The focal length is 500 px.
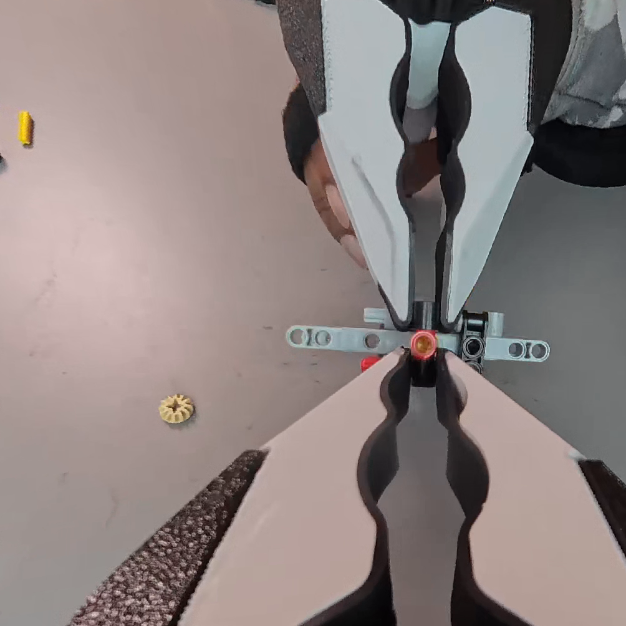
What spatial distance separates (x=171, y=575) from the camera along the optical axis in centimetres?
7.3

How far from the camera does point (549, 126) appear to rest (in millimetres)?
316

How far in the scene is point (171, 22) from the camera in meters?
0.407

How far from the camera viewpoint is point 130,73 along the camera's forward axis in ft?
1.208

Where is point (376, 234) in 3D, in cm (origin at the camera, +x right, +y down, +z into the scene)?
(2.0, -2.2, 15.2)

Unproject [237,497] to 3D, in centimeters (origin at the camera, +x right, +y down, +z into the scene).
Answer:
(-1.3, 3.2, 8.7)

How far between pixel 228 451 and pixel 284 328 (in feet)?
0.211

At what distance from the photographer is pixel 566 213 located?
29.3 centimetres

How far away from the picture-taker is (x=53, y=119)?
0.338 meters

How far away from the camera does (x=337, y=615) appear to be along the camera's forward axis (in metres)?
0.062

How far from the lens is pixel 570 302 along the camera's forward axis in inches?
9.82

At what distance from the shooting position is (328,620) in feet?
0.201

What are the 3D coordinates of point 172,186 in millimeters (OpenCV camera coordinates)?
(-69, -62, 306)

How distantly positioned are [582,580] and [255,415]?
0.167m
